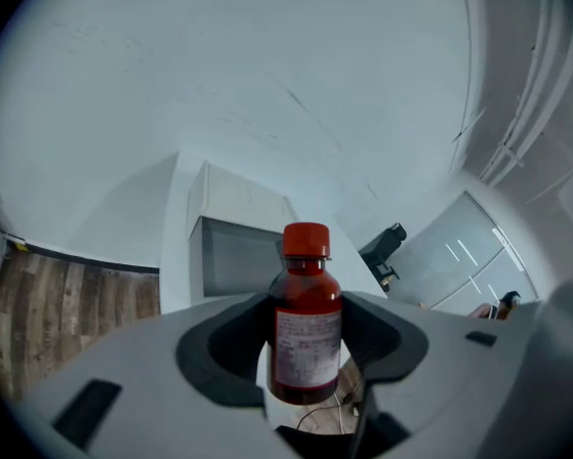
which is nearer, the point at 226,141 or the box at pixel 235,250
the box at pixel 235,250
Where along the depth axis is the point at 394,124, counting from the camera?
around 51.1 centimeters
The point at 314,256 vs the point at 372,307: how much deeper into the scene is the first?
around 2.3 centimeters
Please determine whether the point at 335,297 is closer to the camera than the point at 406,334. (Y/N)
N
